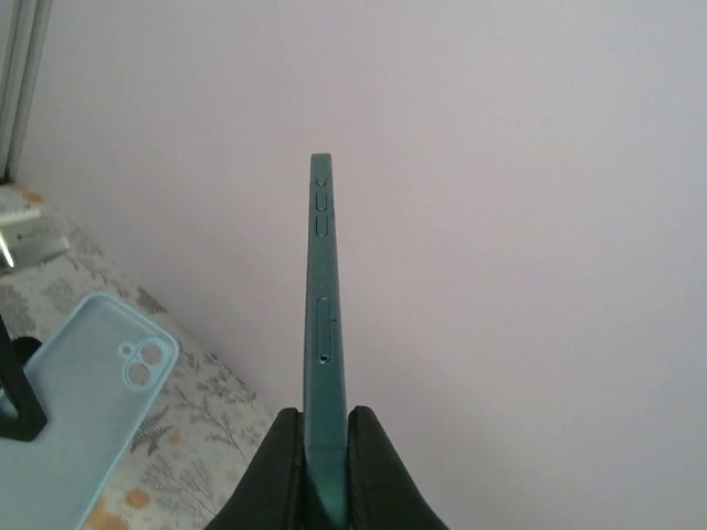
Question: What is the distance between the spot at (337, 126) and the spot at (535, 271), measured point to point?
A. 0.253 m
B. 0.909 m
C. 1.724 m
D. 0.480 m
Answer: A. 0.253 m

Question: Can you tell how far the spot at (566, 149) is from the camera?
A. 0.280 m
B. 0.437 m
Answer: B. 0.437 m

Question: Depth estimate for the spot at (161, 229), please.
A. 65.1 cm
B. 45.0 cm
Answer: A. 65.1 cm

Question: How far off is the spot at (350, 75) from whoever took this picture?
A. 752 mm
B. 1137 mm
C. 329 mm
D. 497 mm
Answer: D. 497 mm

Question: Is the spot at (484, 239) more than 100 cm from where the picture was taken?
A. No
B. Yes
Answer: A. No

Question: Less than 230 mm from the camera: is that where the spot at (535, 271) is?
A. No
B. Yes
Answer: A. No

